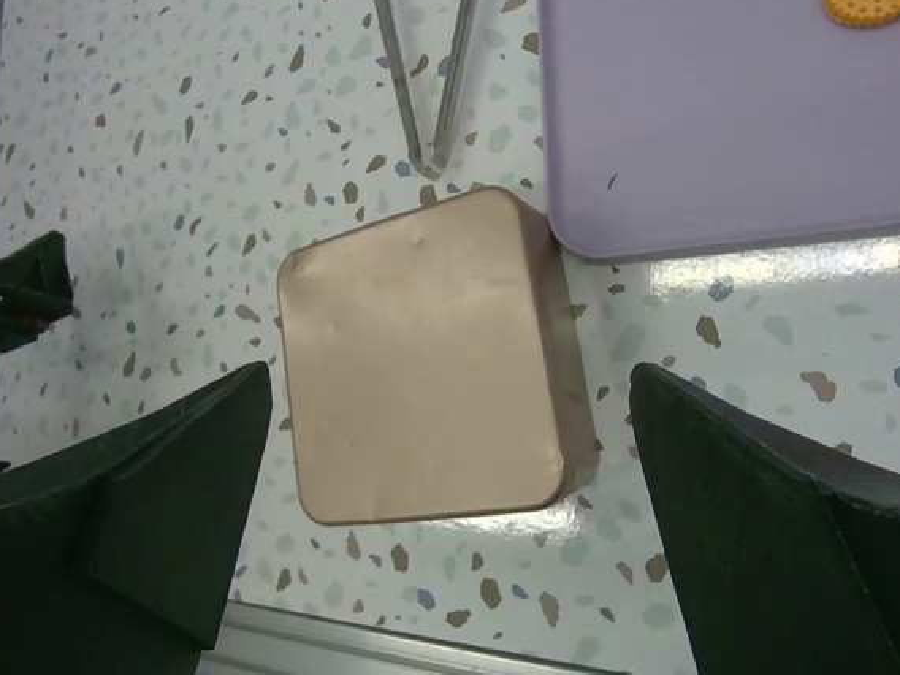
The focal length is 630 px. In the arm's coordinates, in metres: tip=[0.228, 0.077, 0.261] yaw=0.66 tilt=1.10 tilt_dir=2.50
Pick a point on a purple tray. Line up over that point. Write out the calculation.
Purple tray: at (750, 121)
Going straight down, the gripper lands at: (652, 391)
Gap right in the picture ≈ 0.064 m
Gap up in the picture ≈ 0.153 m
Picture right, in the arm's axes = (cos(yaw), sin(yaw)) = (cos(0.66), sin(0.66)) = (0.790, 0.613)
Picture up, in the arm's axes = (-sin(yaw), cos(yaw)) = (-0.613, 0.790)
Move = gap right * picture right + gap up * picture up = 0.064 * (0.790, 0.613) + 0.153 * (-0.613, 0.790) = (-0.043, 0.160) m
Target = tip + move = (0.228, 0.077) + (-0.043, 0.160) = (0.185, 0.237) m
Distance to move = sqrt((-0.043)^2 + 0.160^2) = 0.166 m
Lined up to begin with (within 0.02 m)? 0.166 >= 0.02, so no
